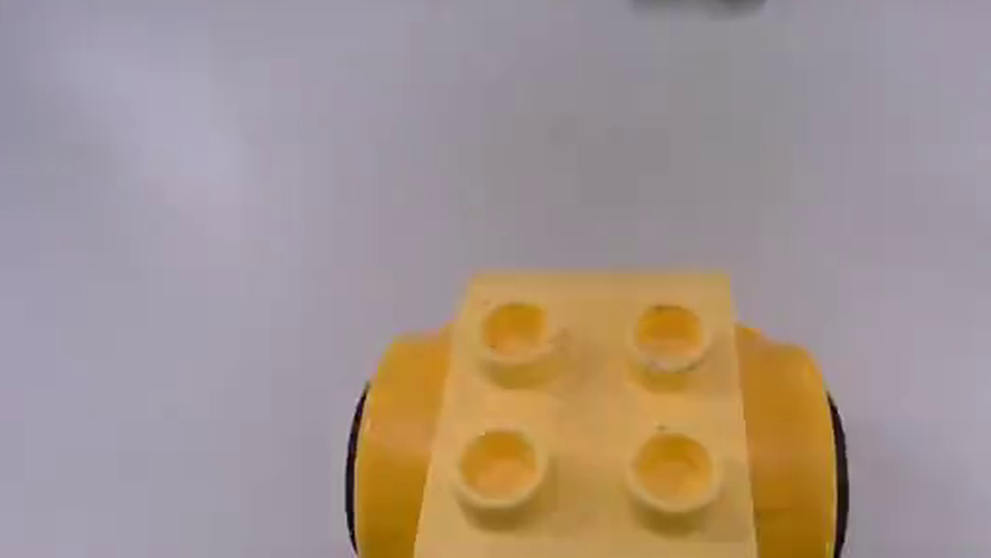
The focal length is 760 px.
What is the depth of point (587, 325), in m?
0.09
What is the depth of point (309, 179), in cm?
16.9
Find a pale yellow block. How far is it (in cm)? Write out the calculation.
Position in the image: (583, 367)
Endpoints: (433, 454), (747, 451)
Size in the image = √((747 - 433)² + (454 - 451)²) = 314 px
Real size ≈ 3.2 cm
Depth = focal length · real size / size in the image = 760 · 3.2 / 314 = 7.7 cm
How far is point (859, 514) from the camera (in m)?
0.12
